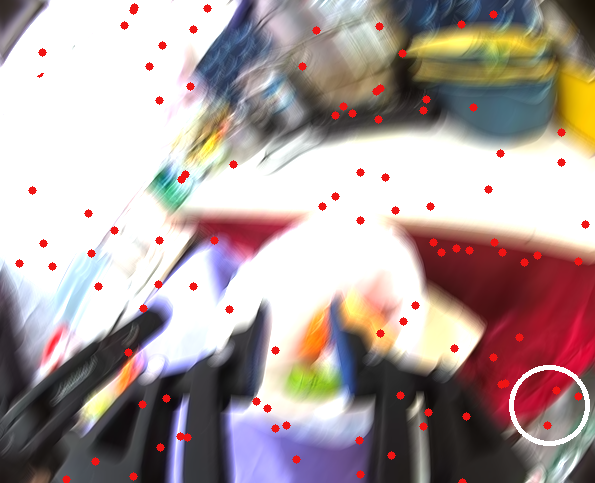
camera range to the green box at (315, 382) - 25.6 cm.
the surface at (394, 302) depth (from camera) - 34.1 cm.
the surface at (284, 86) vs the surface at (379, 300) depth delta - 18.1 cm.
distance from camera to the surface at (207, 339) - 33.2 cm.
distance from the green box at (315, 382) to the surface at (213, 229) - 84.3 cm.
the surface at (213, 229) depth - 97.0 cm.
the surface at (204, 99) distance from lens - 106.1 cm.
